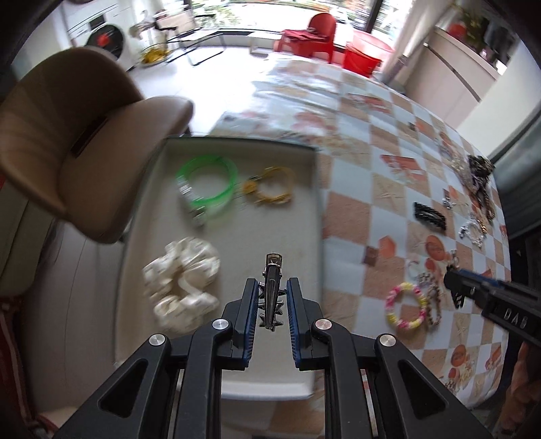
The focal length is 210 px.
I want to know how far point x=116, y=308 is from the camera. (in centimetres) A rough figure will do. Format: JSON -> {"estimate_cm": 17}
Would you say point x=310, y=91 or point x=323, y=239 is farther from the camera? Format: JSON -> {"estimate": "point x=310, y=91"}
Check the photo: how much farther is point x=236, y=152 than point x=268, y=334? (in centimetres) A rough figure will do. Format: JSON -> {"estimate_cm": 6}
Camera-to-point x=177, y=91 range? (in centimetres) A rough figure will do. Format: JSON -> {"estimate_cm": 114}
